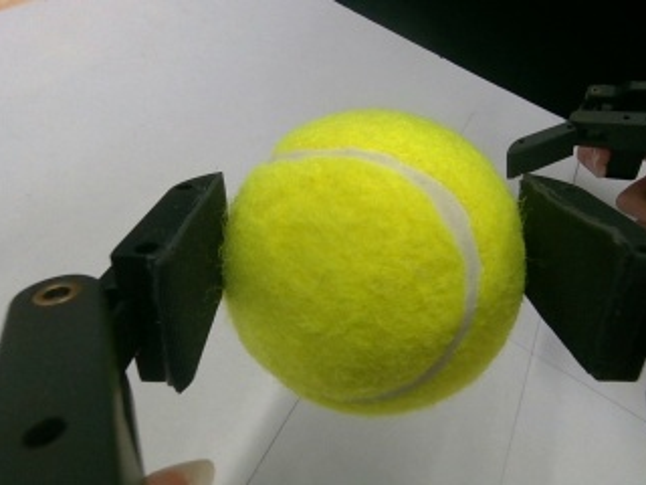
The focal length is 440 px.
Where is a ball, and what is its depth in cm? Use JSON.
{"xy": [374, 257], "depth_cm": 8.4}
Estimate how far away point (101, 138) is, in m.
0.24
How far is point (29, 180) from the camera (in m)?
0.22
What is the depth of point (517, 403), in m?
0.21
